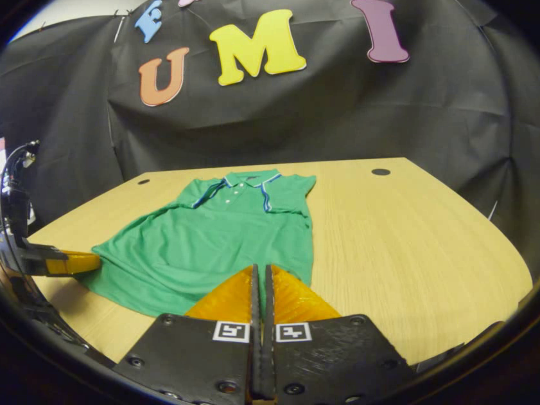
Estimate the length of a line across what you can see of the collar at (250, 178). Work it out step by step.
True span ≈ 14.2 cm
Edge pixels: (226, 180), (276, 177)
Span in the image = √((276 − 226)² + (180 − 177)²) = 50 px
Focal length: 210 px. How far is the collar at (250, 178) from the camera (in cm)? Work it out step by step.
Distance = focal length × true span / span in the image = 210 × 14.2 / 50 = 59.6 cm
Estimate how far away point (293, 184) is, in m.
0.506
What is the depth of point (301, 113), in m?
0.648
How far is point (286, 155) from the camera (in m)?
0.732
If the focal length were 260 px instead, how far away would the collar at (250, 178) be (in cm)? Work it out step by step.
Distance = focal length × true span / span in the image = 260 × 14.2 / 50 = 73.8 cm
